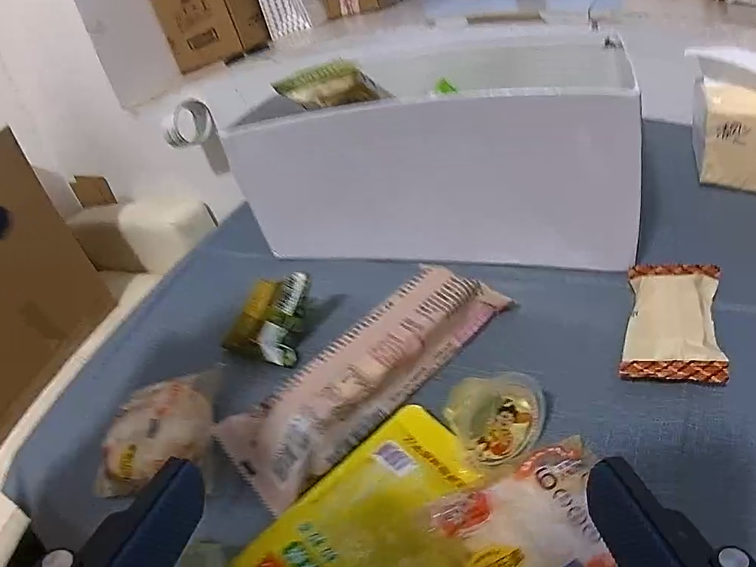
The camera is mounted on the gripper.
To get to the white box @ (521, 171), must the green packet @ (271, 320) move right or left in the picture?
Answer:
right
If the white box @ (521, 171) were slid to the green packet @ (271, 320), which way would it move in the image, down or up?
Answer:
down
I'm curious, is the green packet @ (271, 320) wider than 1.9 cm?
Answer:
yes
